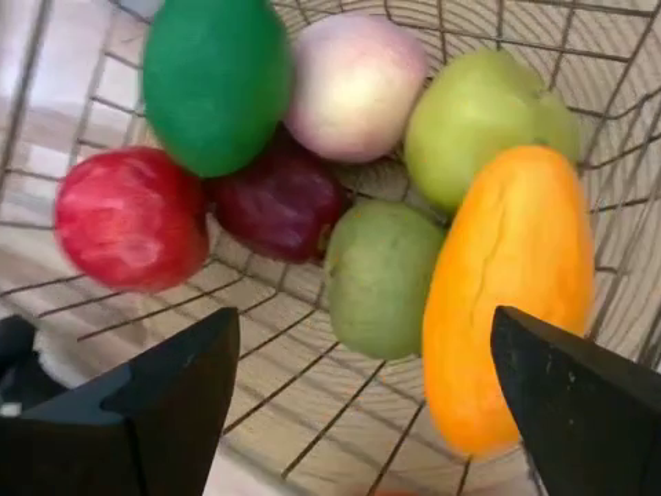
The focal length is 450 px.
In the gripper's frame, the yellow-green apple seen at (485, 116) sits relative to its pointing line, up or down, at 4 cm up.
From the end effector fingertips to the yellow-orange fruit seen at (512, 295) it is 6 cm.
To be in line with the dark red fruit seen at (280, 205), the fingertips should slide 3 cm left.
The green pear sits 9 cm from the gripper's fingertips.
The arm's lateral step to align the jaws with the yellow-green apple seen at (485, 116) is 6 cm right.
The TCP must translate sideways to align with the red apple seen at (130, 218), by 10 cm left.
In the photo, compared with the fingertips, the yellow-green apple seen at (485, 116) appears higher.
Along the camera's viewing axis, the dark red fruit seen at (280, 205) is 23 cm out.
